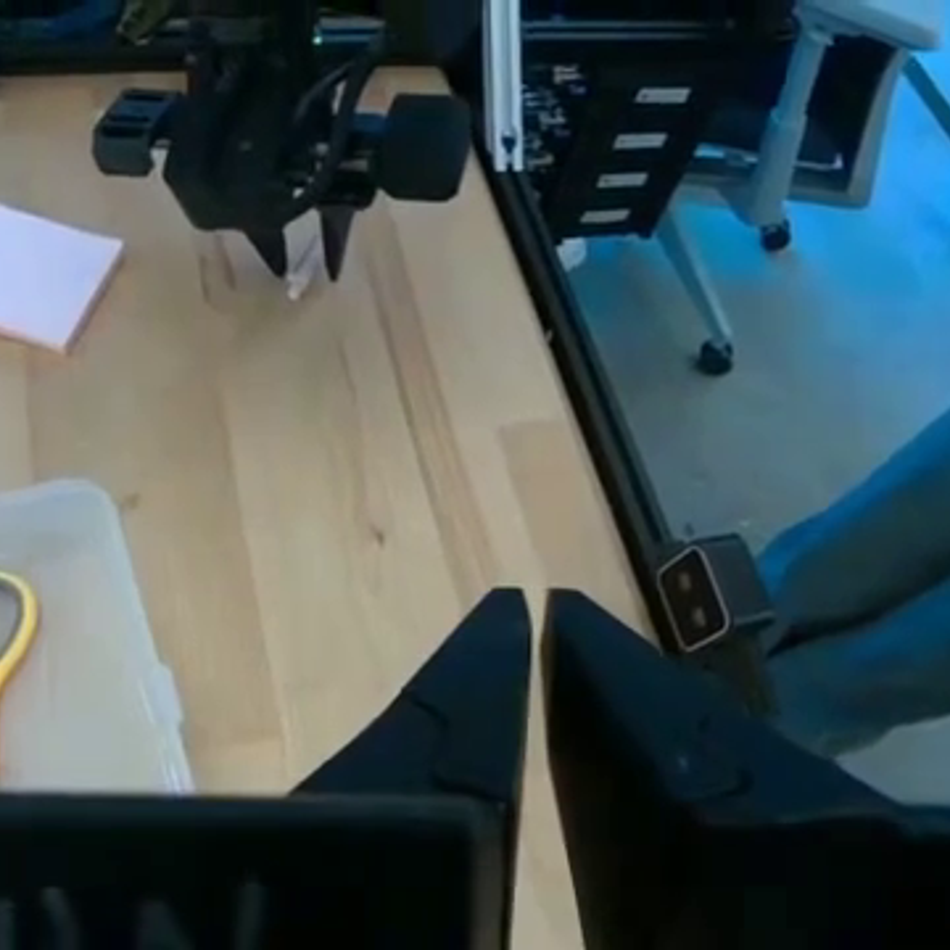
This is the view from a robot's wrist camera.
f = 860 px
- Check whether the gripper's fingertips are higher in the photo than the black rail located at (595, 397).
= no
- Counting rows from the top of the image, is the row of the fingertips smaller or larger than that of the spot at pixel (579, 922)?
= smaller
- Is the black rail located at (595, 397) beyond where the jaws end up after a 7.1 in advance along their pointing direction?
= yes
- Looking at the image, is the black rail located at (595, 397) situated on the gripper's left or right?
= right
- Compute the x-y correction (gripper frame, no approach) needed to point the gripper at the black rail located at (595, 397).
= 2.7 in to the right and 2.6 in down
